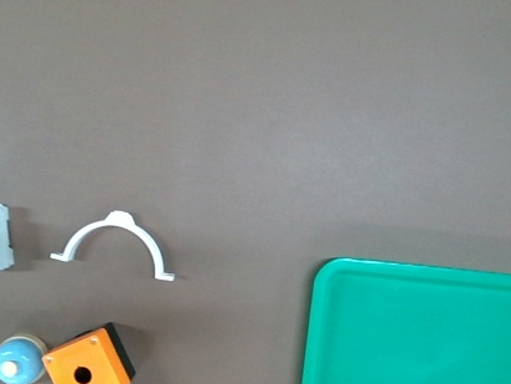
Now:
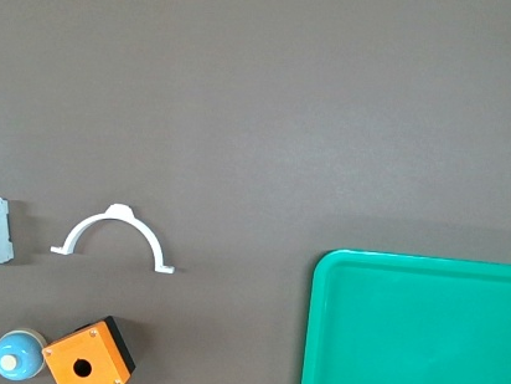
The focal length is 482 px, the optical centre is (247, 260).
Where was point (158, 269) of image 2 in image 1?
[158, 276]
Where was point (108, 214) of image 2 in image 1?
[108, 221]
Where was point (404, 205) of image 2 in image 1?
[406, 213]
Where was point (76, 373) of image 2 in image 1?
[76, 380]
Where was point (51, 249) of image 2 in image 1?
[51, 255]
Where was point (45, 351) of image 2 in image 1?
[45, 358]
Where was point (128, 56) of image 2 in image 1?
[128, 62]
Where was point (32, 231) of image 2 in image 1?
[33, 237]
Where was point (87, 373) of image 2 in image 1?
[87, 380]
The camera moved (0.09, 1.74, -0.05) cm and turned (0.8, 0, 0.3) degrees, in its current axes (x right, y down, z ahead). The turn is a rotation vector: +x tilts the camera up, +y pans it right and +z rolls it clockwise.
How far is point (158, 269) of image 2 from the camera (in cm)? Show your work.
Same point in image 1: (158, 276)
Lens distortion: small
Corrected for the turn = (158, 276) rotated by (-0.8, 0, -0.3) degrees = (158, 283)
Disparity in y = 283 - 269 = 14 px
Pixels from centre = 283 - 260 = 23 px
Depth = (focal length · move down - pixels from centre · move ahead) / disparity = (482 · 1.74 - 23 · (-0.05)) / 14 = (838.68 - (-1.15)) / 14 = 839.83 / 14 = 60.0 cm
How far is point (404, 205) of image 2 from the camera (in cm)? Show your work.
Same point in image 1: (406, 213)
Lens distortion: small
Corrected for the turn = (406, 213) rotated by (-0.8, 0, -0.3) degrees = (406, 219)
Disparity in y = 219 - 205 = 14 px
Pixels from centre = 219 - 260 = -41 px
Depth = (focal length · move down - pixels from centre · move ahead) / disparity = (482 · 1.74 - (-41) · (-0.05)) / 14 = (838.68 - 2.05) / 14 = 836.63 / 14 = 59.8 cm
